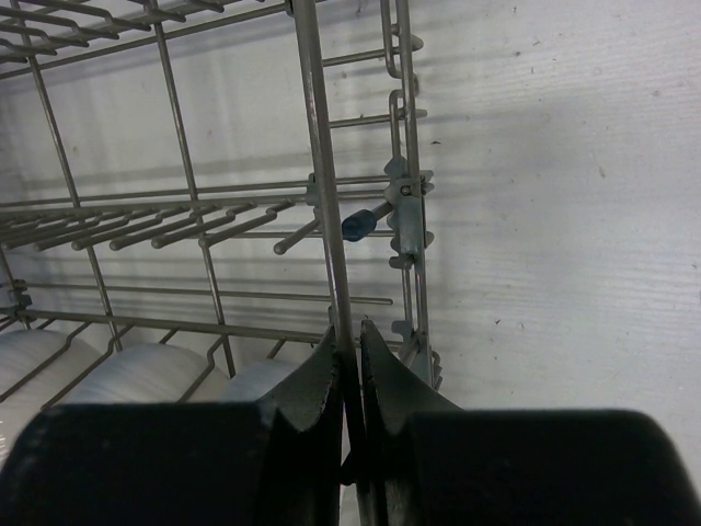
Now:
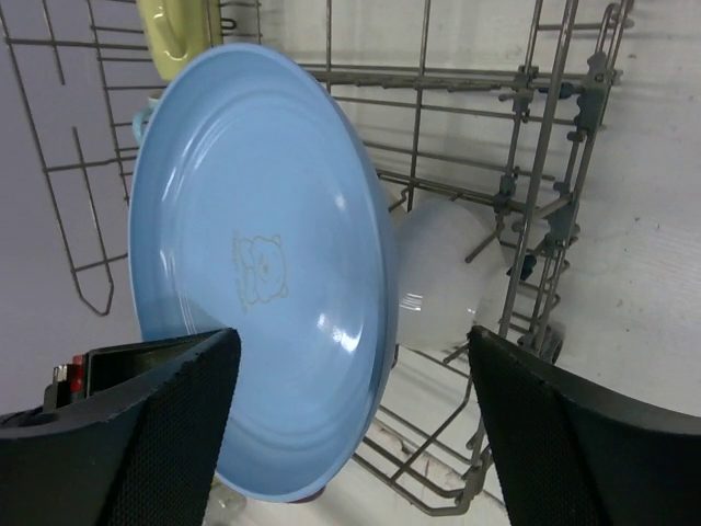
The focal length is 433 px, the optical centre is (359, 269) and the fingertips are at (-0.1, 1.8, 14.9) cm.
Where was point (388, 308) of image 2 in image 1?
out of view
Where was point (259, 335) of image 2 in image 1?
out of view
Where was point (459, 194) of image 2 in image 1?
[286, 338]
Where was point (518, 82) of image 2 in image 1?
[312, 195]
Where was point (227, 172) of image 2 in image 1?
out of view
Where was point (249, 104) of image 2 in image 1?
out of view
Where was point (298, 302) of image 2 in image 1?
out of view
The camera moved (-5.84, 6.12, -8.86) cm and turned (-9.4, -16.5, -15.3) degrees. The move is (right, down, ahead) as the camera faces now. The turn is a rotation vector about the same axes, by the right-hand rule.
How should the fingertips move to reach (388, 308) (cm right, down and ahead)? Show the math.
Match in image 1: out of view, so can't triangulate
Depth ≈ 14.5 cm
Right of the camera = (x − centre x) × depth / focal length = (388 − 359) × 14.5 / 433 = 1.0 cm
Down from the camera = (y − centre y) × depth / focal length = (308 − 269) × 14.5 / 433 = 1.3 cm
From the fingertips = (right, down, depth) − fingertips = (1.0, 1.3, 14.5) − (-0.1, 1.8, 14.9) = (1.1, -0.5, -0.4) cm
Between the fingers? yes
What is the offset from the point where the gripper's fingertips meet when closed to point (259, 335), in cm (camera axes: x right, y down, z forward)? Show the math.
Match in image 1: out of view, so can't triangulate
Depth ≈ 22.1 cm
Right of the camera = (x − centre x) × depth / focal length = (259 − 359) × 22.1 / 433 = -5.1 cm
Down from the camera = (y − centre y) × depth / focal length = (335 − 269) × 22.1 / 433 = 3.4 cm
From the fingertips = (right, down, depth) − fingertips = (-5.1, 3.4, 22.1) − (-0.1, 1.8, 14.9) = (-5.0, 1.6, 7.2) cm
Between the fingers? no
